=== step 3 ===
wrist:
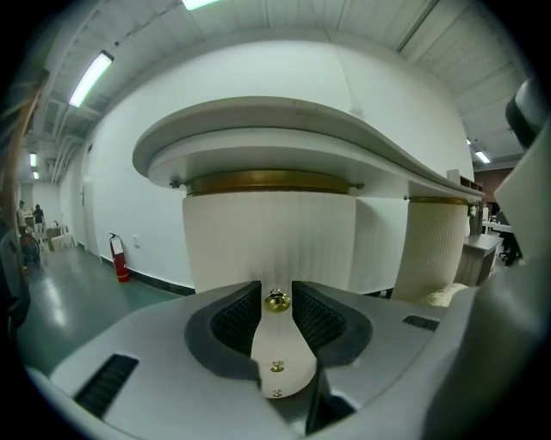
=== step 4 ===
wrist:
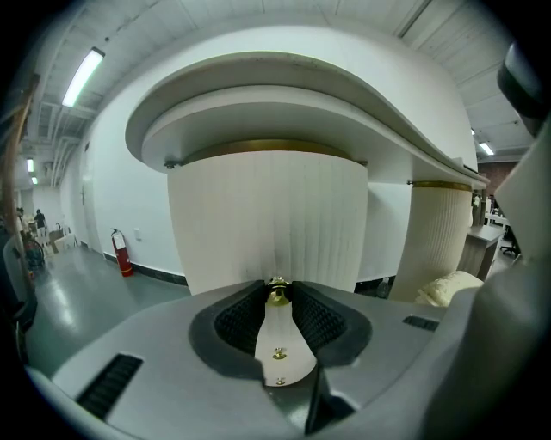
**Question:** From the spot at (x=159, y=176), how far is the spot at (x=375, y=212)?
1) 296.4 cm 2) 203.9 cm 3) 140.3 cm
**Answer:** 3)

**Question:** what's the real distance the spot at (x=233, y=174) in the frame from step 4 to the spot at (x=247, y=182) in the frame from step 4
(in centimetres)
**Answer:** 1.4 cm

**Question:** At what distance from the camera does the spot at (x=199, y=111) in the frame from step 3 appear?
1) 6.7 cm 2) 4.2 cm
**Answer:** 1)

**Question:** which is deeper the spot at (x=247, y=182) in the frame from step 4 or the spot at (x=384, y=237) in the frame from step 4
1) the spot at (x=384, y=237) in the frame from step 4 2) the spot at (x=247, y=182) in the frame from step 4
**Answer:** 1)

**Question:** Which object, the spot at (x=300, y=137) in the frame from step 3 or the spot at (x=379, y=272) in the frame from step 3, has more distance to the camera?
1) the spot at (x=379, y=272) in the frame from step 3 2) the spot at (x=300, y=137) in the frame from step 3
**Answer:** 1)

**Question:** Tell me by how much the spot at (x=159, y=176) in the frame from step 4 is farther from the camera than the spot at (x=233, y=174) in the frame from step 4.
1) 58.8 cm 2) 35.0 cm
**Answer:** 1)

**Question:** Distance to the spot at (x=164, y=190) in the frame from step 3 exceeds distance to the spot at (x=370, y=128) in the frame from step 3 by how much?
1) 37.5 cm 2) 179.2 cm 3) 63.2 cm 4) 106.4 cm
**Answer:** 3)

